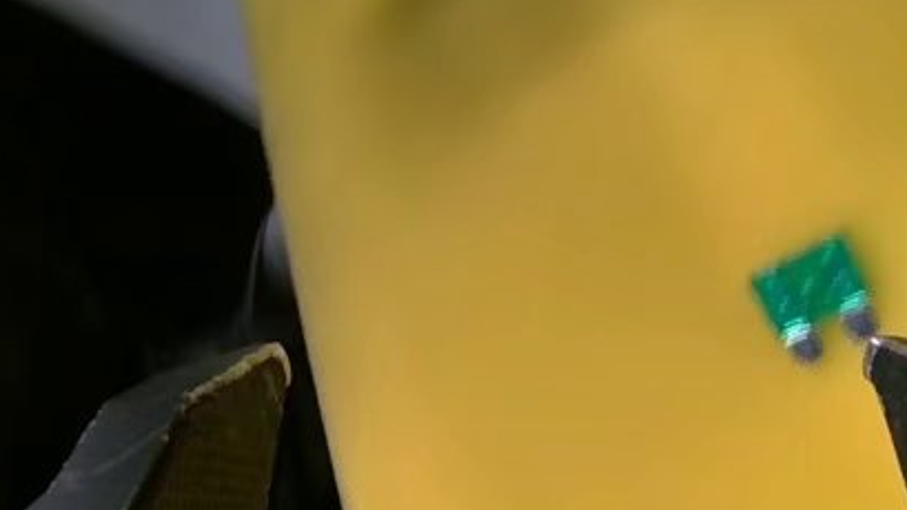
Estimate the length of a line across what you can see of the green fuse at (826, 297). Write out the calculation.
Real span ≈ 1.7 cm
Edges: (771, 325), (863, 280)
Span in the image = √((863 - 771)² + (325 - 280)²) = 102 px
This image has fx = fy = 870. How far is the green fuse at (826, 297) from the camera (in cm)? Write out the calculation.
Distance from the camera = focal length × real span / span in the image = 870 × 1.7 / 102 = 14.5 cm
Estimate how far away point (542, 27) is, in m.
0.202
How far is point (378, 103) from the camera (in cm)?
23.2
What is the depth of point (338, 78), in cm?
24.6
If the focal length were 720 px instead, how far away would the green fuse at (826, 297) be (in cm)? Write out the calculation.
Distance from the camera = focal length × real span / span in the image = 720 × 1.7 / 102 = 12.0 cm
